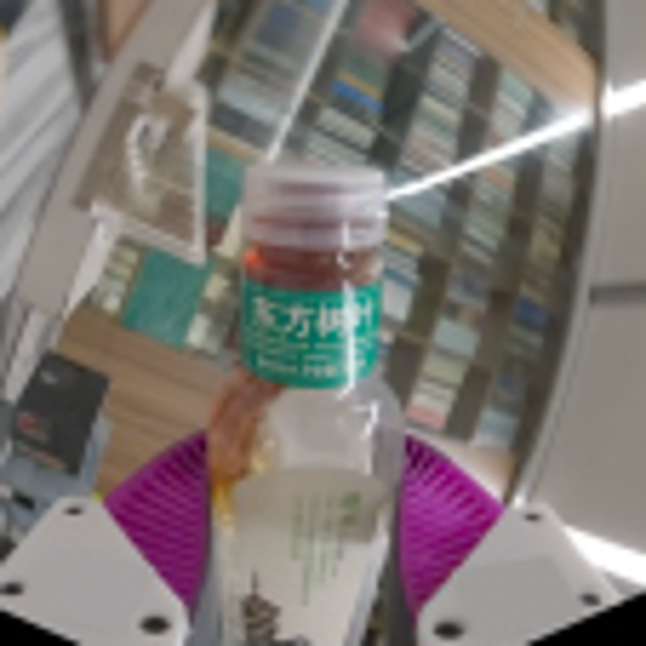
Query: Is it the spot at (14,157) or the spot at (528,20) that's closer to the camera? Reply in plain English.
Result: That's the spot at (14,157).
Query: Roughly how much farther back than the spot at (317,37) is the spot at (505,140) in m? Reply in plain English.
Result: The spot at (505,140) is farther by 0.42 metres.
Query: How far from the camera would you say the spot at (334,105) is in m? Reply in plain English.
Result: 2.34 metres, roughly.
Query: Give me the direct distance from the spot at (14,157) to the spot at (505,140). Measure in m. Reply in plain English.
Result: I'd say 2.86 metres.
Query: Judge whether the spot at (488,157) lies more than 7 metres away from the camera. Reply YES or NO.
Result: NO.
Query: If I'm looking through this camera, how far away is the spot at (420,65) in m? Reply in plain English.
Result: The depth is 2.52 metres.
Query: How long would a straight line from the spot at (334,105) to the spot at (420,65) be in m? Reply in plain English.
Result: Around 0.64 metres, point to point.
